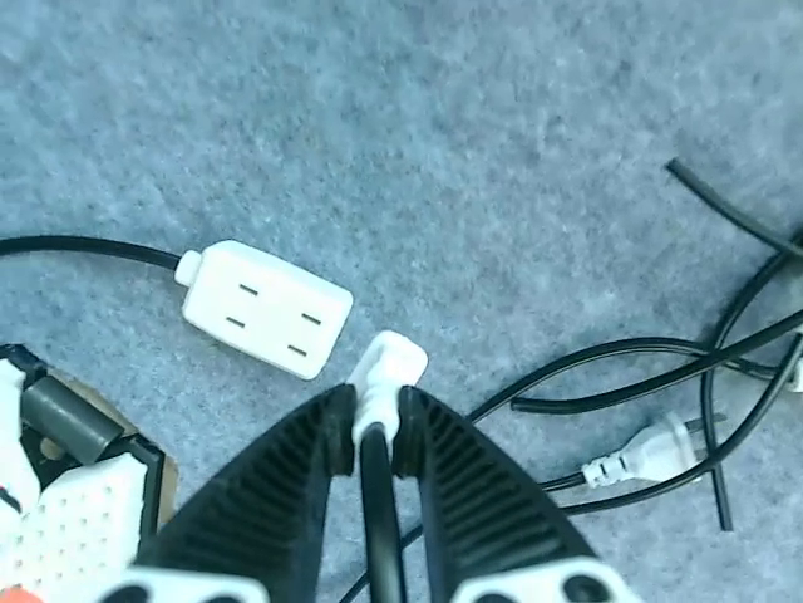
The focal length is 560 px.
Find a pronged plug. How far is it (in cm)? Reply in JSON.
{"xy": [653, 445], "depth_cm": 20.1}
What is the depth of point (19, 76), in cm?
18.2
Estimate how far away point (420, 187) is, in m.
0.187
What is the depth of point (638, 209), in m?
0.186
